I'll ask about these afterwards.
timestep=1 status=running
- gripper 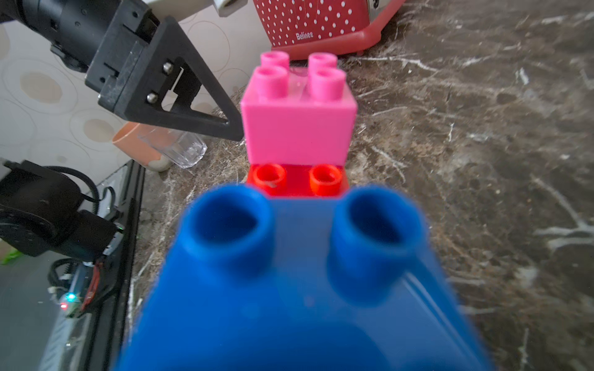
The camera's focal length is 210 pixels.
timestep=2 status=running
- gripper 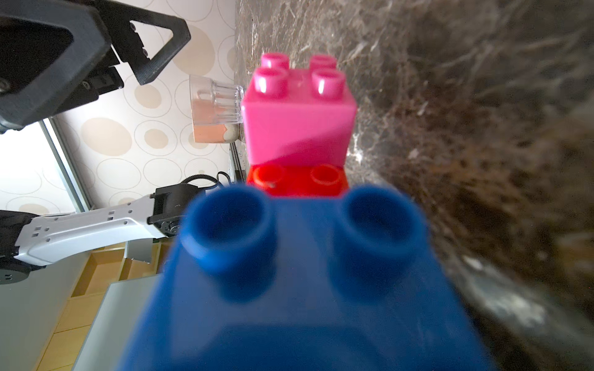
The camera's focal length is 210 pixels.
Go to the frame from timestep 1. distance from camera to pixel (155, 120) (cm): 14.2
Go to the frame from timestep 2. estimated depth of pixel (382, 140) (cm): 8.5
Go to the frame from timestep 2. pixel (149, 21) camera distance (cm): 19.1
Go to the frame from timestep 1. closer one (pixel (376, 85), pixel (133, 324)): pixel (133, 324)
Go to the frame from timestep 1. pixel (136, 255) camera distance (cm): 32.1
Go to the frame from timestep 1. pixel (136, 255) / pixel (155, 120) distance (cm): 27.3
